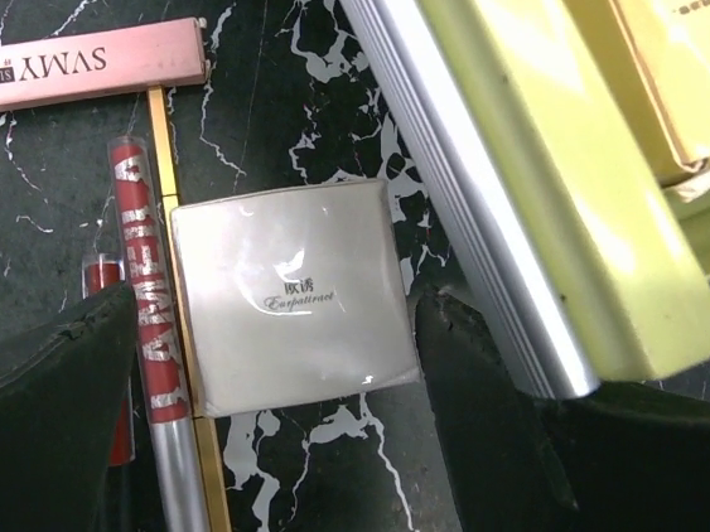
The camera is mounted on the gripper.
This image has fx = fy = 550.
1. How far are the gripper fingertips from the small white square box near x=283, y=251 in centimeters? Just the number.
1.5
